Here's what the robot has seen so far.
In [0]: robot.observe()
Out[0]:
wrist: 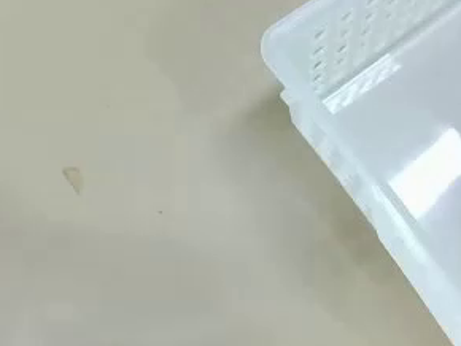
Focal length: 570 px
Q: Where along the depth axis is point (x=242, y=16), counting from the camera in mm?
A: Its depth is about 264 millimetres.
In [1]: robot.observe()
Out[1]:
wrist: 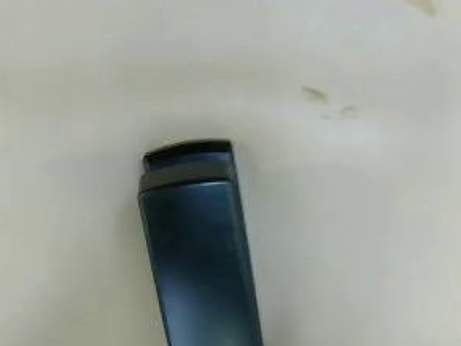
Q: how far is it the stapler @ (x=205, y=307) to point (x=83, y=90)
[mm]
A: Around 94 millimetres, point to point.
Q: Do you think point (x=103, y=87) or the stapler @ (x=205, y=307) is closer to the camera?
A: That's the stapler @ (x=205, y=307).
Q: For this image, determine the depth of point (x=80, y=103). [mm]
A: That's 205 millimetres.
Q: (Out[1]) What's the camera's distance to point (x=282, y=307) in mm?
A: Roughly 211 millimetres.
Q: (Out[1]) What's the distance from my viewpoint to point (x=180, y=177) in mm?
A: Its depth is about 155 millimetres.
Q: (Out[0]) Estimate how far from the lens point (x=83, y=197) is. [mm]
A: Around 249 millimetres.
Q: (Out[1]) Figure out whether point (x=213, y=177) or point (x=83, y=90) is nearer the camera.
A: I'd say point (x=213, y=177).
